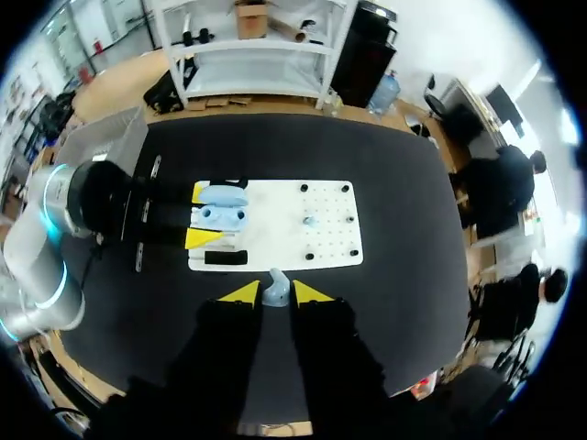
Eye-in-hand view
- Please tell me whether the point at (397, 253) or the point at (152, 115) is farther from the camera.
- the point at (152, 115)
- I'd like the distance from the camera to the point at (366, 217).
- 13.7 inches
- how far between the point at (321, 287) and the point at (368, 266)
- 3.8 inches
